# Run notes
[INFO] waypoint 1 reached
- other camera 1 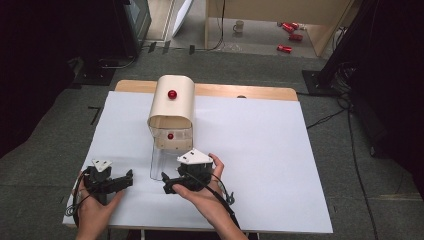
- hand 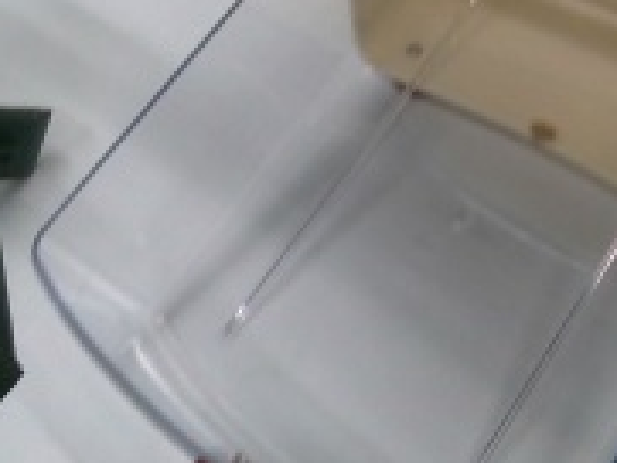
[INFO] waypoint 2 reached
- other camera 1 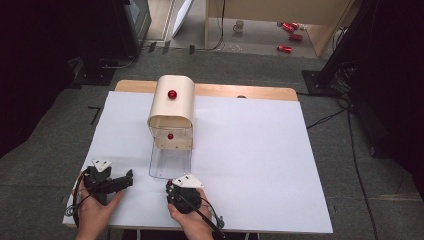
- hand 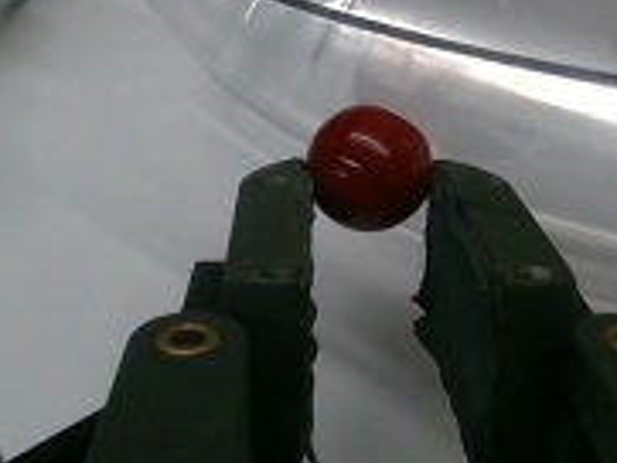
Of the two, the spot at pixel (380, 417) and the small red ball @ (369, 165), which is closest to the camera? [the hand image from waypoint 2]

The small red ball @ (369, 165)

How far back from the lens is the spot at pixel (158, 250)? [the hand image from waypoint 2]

Approx. 14.9 cm

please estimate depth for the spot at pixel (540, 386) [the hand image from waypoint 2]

Approx. 7.5 cm

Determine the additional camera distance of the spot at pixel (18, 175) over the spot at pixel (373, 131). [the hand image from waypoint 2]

Approx. 7.3 cm

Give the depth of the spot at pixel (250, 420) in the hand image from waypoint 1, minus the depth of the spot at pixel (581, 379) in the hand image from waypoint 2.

13.2 cm

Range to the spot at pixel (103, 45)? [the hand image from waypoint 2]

Approx. 18.1 cm

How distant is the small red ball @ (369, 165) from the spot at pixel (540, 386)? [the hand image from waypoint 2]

Approx. 3.4 cm

